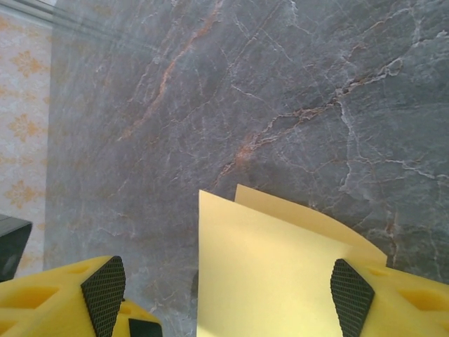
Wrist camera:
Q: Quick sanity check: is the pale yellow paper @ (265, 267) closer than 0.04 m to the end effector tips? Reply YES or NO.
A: NO.
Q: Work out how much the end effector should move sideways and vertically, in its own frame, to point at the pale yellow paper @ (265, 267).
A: 0.020 m right and 0.037 m down.
